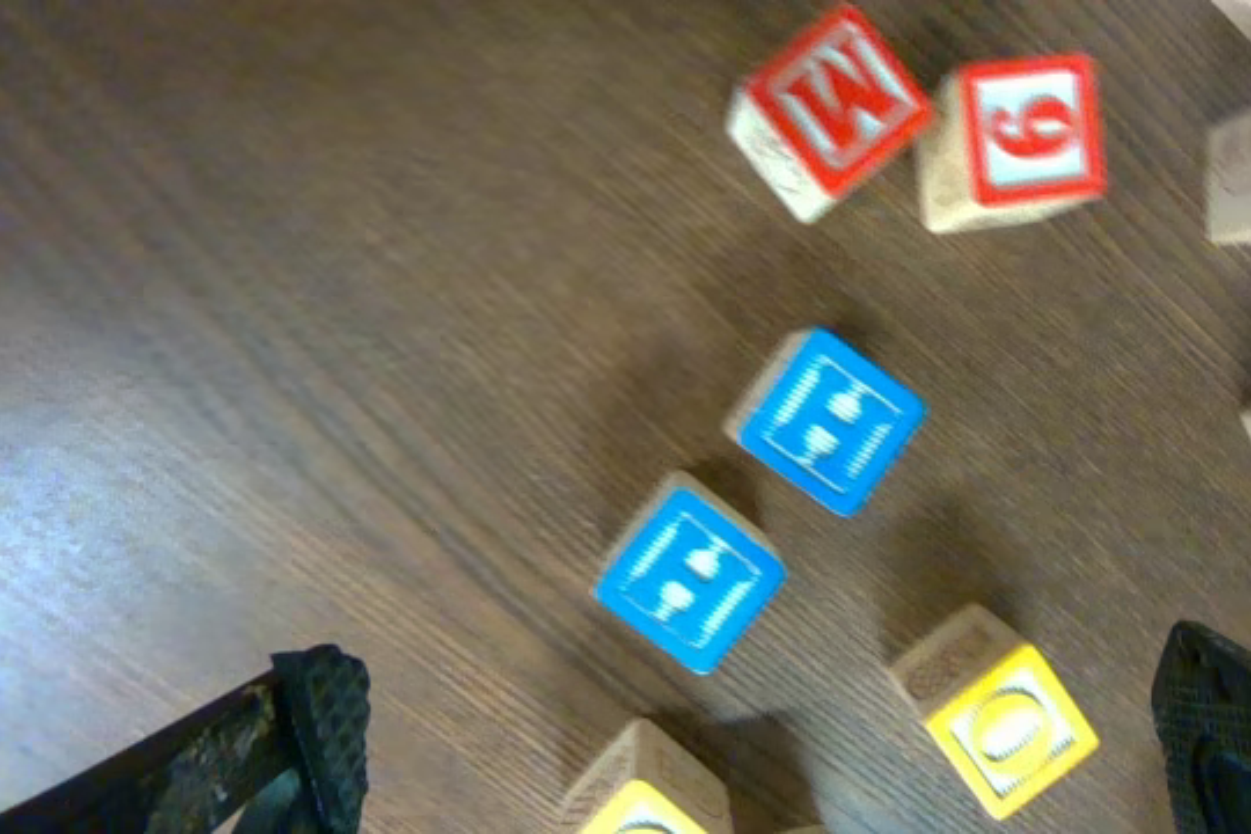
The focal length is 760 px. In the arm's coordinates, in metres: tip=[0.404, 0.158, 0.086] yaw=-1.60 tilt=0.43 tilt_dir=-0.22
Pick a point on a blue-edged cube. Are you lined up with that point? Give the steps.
Blue-edged cube: at (693, 578)
Spot straight below the gripper: (706, 568)
Error right in the image ≈ -0.003 m
Error up in the image ≈ -0.002 m
Image right, in the arm's axes = (cos(yaw), sin(yaw)) = (cos(-1.60), sin(-1.60)) = (-0.029, -1.000)
Image up, in the arm's axes = (-sin(yaw), cos(yaw)) = (1.000, -0.029)
Move = error right × image right + error up × image up = -0.003 × (-0.029, -1.000) + (-0.002) × (1.000, -0.029) = (-0.002, 0.003) m
Target = tip + move = (0.404, 0.158) + (-0.002, 0.003) = (0.402, 0.161) m
Length of the move = √((-0.002)² + 0.003²) = 0.004 m
Lined up (within 0.02 m)? 0.004 < 0.02, so yes
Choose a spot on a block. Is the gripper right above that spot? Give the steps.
Block: at (825, 418)
Spot straight below the gripper: (706, 568)
Error right in the image ≈ 0.024 m
Error up in the image ≈ 0.031 m
Image right, in the arm's axes = (cos(yaw), sin(yaw)) = (cos(-1.60), sin(-1.60)) = (-0.029, -1.000)
Image up, in the arm's axes = (-sin(yaw), cos(yaw)) = (1.000, -0.029)
Move = error right × image right + error up × image up = 0.024 × (-0.029, -1.000) + 0.031 × (1.000, -0.029) = (0.030, -0.025) m
Target = tip + move = (0.404, 0.158) + (0.030, -0.025) = (0.434, 0.133) m
Length of the move = √(0.030² + (-0.025)²) = 0.039 m
Lined up (within 0.02 m)? 0.039 ≥ 0.02, so no
